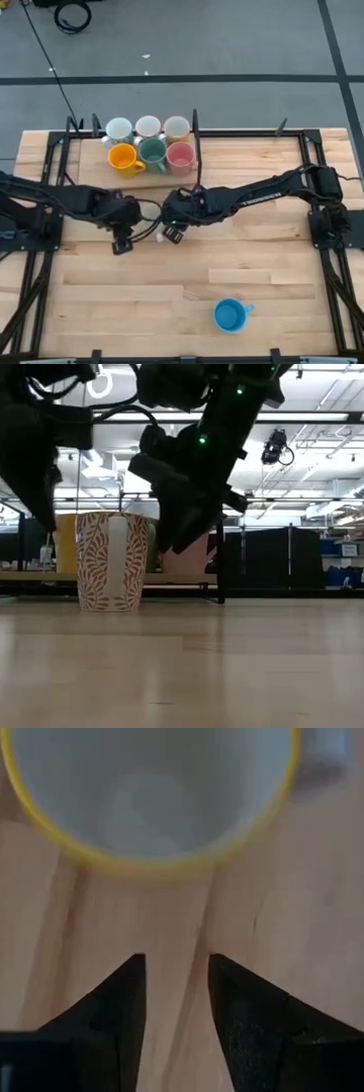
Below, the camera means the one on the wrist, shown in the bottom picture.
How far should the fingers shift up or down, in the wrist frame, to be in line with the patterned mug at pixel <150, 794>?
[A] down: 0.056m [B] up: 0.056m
B
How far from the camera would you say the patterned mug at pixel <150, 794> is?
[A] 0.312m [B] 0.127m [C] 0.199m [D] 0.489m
C
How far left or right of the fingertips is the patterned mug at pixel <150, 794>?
left: 0.012m
